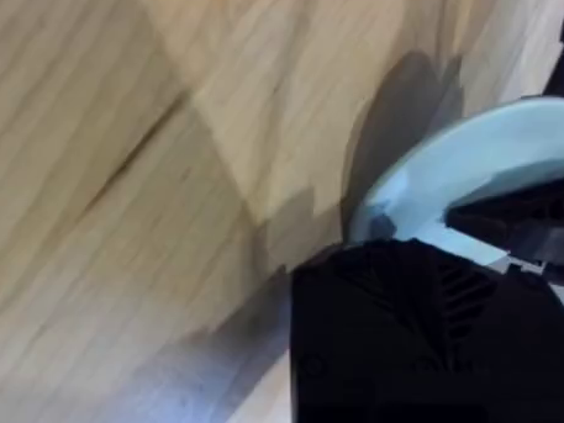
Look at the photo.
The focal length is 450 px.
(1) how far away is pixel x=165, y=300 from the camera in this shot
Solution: 0.112 meters
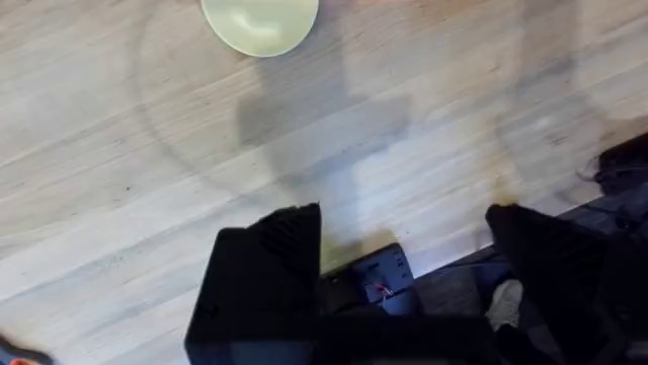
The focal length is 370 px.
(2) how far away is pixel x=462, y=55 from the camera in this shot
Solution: 0.422 meters
